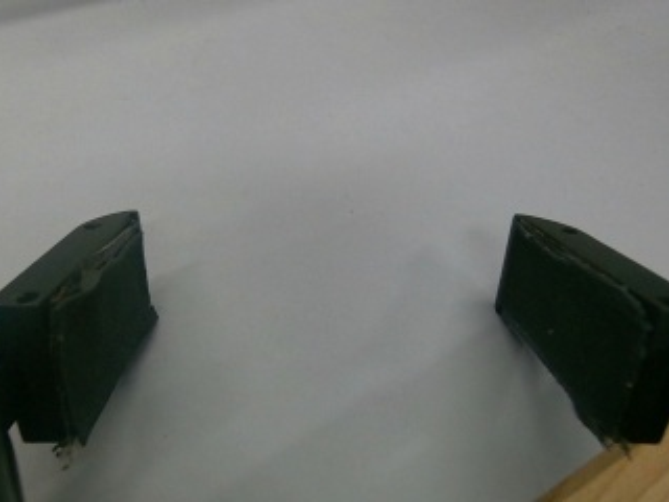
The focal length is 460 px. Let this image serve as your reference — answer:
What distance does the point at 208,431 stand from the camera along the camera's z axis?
0.09 m

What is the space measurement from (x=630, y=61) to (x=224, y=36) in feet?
0.48

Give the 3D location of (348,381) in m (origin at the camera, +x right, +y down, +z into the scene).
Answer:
(0.003, 0.028, 0.097)

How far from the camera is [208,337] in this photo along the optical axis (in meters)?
0.10

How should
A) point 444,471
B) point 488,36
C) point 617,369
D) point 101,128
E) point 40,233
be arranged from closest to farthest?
point 617,369
point 444,471
point 40,233
point 101,128
point 488,36

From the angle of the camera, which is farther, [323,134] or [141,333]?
[323,134]

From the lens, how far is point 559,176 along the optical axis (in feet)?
0.45

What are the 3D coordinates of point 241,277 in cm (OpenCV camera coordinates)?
(-2.3, 0.6, 10.8)

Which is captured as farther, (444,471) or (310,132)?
(310,132)

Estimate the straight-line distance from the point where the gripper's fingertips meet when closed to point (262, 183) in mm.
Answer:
27

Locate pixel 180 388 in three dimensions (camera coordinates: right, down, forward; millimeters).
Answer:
(-32, 29, 92)

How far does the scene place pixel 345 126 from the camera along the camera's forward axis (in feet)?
0.46

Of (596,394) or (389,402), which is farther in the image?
(389,402)

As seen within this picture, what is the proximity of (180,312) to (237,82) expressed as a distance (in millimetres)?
84

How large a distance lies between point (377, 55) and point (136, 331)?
0.12 meters

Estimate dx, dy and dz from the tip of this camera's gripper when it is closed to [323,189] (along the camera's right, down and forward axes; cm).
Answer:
(0.1, -1.2, 1.8)

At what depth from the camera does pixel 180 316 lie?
10.1cm

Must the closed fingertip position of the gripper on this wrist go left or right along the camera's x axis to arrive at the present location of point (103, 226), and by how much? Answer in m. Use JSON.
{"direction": "left", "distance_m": 0.036}

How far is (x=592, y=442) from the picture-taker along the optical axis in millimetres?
93

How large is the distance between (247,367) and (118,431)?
0.093ft

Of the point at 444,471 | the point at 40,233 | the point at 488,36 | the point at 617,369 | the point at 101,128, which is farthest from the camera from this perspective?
the point at 488,36

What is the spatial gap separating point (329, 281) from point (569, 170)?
3.19 inches

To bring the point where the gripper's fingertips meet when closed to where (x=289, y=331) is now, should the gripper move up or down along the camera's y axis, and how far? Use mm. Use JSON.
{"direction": "down", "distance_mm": 23}

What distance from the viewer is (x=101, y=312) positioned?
67 mm

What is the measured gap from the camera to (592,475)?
0.09 m

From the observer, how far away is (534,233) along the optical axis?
0.09 metres

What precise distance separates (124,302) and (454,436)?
0.07 metres
